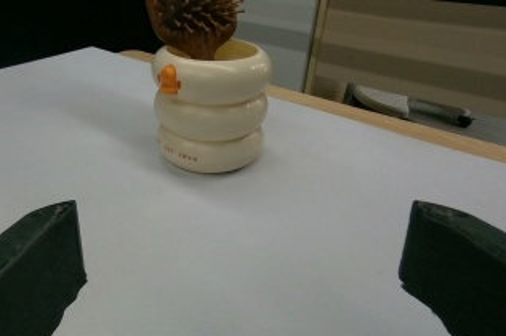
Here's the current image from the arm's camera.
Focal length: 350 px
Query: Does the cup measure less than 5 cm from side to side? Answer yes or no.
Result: No
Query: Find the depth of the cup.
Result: 28.0 cm
